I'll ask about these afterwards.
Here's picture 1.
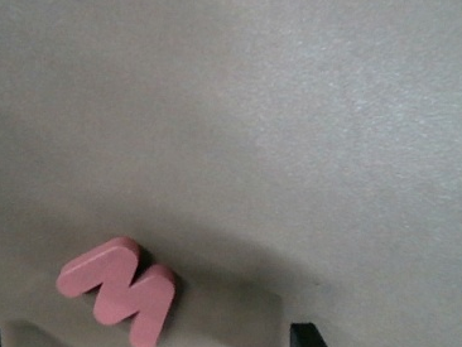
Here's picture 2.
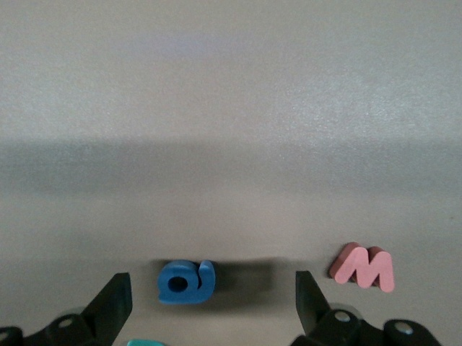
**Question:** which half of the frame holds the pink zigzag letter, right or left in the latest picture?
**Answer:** right

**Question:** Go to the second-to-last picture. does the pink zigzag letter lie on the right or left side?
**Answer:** left

